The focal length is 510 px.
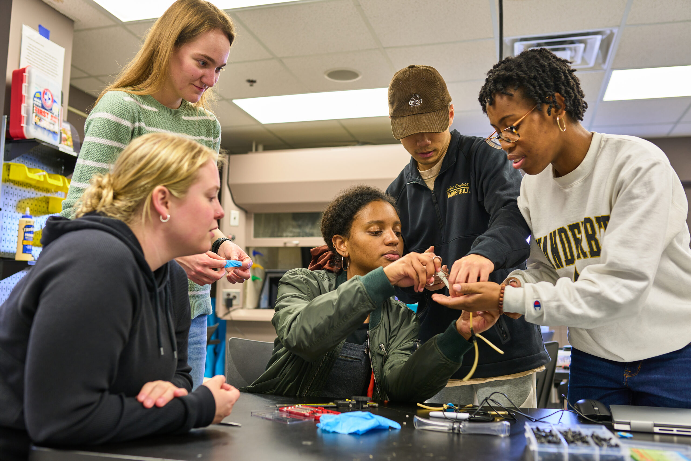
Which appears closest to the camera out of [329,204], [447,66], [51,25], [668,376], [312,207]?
[668,376]

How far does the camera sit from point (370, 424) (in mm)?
1062

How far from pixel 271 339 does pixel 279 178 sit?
1.98 meters

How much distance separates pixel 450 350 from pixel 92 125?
1.23 meters

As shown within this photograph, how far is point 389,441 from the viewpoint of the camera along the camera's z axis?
99 centimetres

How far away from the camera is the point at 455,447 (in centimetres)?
95

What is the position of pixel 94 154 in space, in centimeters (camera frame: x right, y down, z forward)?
(-73, -22, 149)

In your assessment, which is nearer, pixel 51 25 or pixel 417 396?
pixel 417 396

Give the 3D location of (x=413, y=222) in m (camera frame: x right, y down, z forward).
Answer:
(0.26, -0.03, 1.94)

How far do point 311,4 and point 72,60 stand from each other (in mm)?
2336

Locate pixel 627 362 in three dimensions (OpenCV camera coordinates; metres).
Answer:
(0.75, 0.35, 1.36)

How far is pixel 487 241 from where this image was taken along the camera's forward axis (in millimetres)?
1514

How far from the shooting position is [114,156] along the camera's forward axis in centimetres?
152

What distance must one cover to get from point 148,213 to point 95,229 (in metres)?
0.13

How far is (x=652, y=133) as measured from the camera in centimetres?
606

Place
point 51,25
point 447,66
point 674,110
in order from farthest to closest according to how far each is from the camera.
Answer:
point 674,110
point 447,66
point 51,25

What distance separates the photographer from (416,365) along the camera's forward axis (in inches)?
58.3

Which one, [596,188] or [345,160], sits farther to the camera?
[345,160]

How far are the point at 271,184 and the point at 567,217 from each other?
5080mm

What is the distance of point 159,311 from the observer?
1.11m

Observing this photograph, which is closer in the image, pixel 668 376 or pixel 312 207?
pixel 668 376

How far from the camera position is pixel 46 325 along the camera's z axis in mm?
854

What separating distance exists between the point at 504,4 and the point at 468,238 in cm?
234
